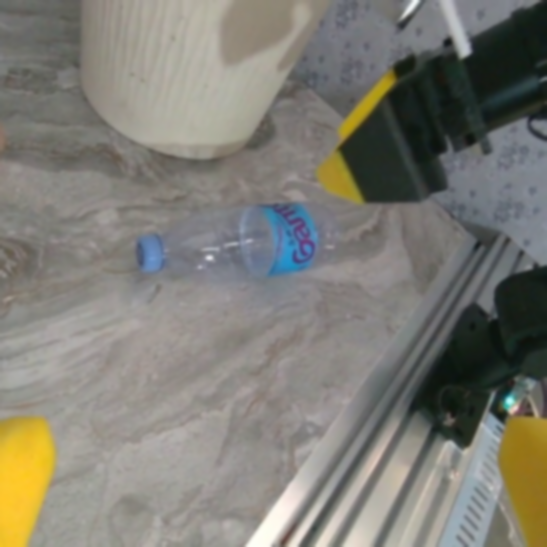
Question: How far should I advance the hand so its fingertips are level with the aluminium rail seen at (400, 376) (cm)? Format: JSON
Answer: {"result_cm": 31.1}

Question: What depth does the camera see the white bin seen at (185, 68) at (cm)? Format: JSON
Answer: {"result_cm": 41.3}

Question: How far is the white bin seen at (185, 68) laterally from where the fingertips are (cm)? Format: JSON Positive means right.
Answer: {"right_cm": -8.3}

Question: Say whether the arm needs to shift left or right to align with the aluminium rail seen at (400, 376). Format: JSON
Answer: {"result": "right"}

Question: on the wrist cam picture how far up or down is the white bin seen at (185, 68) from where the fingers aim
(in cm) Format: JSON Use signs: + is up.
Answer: {"up_cm": 6.6}

